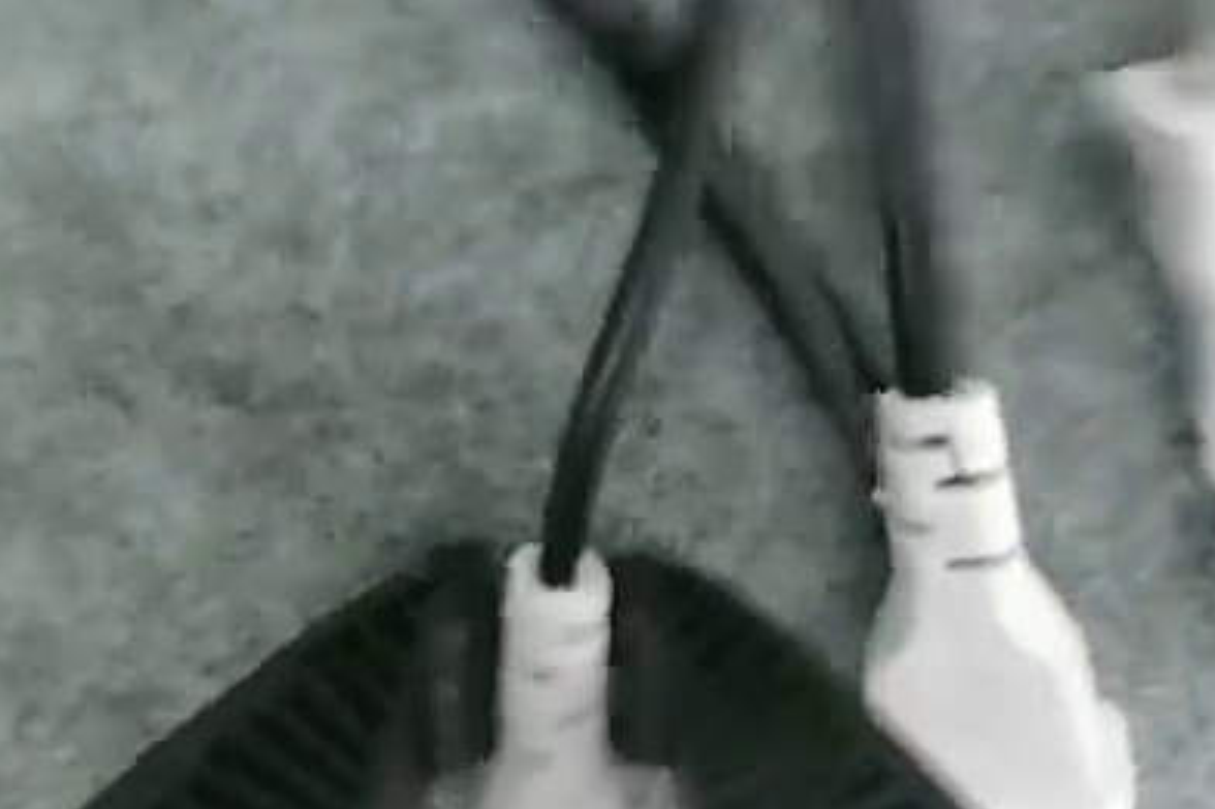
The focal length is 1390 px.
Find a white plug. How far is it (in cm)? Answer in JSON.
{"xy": [977, 664], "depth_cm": 11.7}
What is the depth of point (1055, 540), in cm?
12.9
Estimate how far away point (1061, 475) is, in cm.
12.6
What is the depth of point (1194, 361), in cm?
12.3
